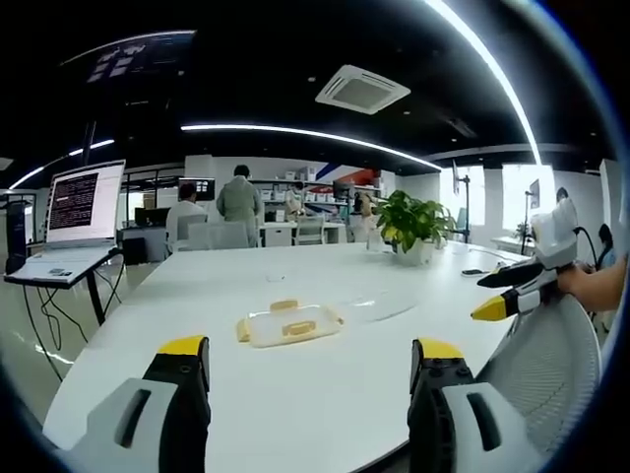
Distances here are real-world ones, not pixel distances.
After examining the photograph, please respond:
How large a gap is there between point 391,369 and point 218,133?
216.16 inches

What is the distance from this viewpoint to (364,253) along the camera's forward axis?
1.12 meters

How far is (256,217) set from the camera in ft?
8.68

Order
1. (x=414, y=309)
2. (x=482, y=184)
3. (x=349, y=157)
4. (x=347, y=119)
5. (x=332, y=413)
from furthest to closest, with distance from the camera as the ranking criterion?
(x=349, y=157)
(x=482, y=184)
(x=347, y=119)
(x=414, y=309)
(x=332, y=413)

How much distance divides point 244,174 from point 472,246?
2.76 m

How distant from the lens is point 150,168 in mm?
4283

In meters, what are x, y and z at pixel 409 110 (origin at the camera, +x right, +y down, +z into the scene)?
(1.716, -2.357, 2.839)

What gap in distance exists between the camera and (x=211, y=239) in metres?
1.43

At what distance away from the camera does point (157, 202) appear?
456.9cm

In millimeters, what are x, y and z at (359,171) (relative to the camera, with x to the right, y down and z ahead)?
(1581, -2390, 6496)

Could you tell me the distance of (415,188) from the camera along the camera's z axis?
6.34 meters

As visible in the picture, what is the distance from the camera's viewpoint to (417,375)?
0.07m

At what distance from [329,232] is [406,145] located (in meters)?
3.36

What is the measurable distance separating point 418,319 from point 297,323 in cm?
26.5

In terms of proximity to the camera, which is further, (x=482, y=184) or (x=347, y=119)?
(x=482, y=184)

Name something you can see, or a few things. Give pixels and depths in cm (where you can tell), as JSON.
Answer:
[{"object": "large white table", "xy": [246, 394], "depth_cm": 20.5}, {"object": "potted plant", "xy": [409, 229], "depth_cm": 80.2}, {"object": "stand", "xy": [94, 294]}]

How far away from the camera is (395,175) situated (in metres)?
6.67

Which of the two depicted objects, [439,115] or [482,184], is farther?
[482,184]
